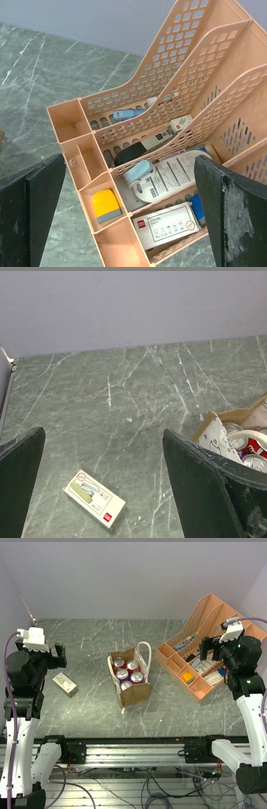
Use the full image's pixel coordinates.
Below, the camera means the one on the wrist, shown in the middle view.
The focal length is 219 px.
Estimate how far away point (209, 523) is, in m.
0.083
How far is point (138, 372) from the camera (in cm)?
63.5
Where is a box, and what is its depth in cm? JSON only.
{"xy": [93, 499], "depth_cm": 41.0}
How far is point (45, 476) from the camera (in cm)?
47.7
